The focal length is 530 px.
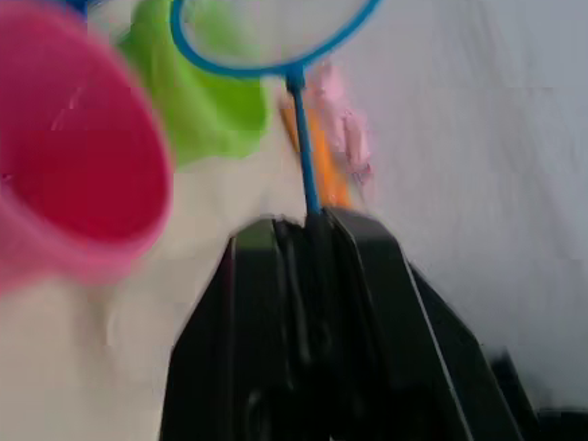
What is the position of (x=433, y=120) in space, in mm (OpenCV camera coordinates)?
(220, -158, 851)

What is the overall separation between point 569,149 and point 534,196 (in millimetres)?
86

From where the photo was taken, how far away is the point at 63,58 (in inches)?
8.44

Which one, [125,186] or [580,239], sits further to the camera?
[580,239]

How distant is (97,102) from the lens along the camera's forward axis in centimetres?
23.5

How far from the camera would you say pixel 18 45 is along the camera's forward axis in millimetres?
195

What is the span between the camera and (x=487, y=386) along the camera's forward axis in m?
0.063

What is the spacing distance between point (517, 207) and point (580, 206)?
0.297 feet

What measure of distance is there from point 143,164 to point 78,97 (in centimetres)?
4.2

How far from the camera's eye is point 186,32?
18.7cm

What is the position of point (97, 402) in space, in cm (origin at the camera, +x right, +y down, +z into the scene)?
(-10.0, 9.3, 25.8)

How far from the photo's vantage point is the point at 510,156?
2.769 feet

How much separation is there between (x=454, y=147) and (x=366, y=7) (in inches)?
28.47

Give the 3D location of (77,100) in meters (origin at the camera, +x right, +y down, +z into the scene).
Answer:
(-0.098, -0.054, 0.233)

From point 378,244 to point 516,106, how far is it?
82.9cm

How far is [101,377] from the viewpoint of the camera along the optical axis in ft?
0.871

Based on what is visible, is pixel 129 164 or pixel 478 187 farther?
pixel 478 187

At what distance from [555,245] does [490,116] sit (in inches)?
9.27

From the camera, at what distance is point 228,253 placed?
76mm

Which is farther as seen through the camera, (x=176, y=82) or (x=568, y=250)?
(x=568, y=250)

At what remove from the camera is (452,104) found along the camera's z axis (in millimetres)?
839
